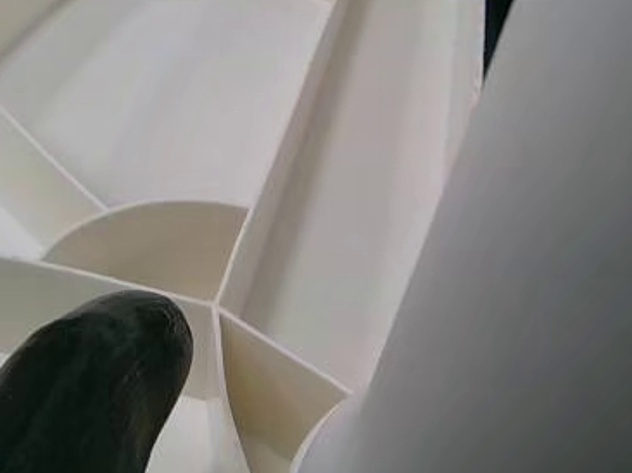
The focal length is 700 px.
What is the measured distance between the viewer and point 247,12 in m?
0.279

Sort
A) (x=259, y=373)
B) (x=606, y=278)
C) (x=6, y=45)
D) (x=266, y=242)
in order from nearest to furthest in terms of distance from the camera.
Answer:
(x=606, y=278)
(x=259, y=373)
(x=266, y=242)
(x=6, y=45)

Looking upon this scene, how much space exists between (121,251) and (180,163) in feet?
0.195

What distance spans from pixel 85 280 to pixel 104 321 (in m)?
0.046

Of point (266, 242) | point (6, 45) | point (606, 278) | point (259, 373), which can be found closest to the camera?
point (606, 278)

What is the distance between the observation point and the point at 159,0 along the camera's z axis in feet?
0.913

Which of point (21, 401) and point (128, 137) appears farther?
point (128, 137)

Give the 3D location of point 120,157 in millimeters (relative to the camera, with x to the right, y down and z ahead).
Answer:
(-56, -22, 199)

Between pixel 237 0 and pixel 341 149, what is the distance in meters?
0.110

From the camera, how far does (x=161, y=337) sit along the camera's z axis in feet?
0.276

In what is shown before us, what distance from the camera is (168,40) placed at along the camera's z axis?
25.4 centimetres

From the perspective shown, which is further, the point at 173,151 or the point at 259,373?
the point at 173,151

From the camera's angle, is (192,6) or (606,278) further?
(192,6)

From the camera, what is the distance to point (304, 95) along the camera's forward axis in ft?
0.704

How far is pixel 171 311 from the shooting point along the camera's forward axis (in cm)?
9.1

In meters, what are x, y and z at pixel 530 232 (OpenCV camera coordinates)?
(0.015, 0.000, 0.048)

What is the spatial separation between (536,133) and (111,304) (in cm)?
5.7

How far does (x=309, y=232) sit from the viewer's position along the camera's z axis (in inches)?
7.13

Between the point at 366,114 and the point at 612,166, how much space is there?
18.6 centimetres

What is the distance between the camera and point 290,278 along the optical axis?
6.54 inches

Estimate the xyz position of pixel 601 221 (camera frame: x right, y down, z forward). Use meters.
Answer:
(0.019, -0.001, 0.045)

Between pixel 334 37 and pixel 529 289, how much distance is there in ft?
0.740

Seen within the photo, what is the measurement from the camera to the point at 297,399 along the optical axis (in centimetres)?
11.7
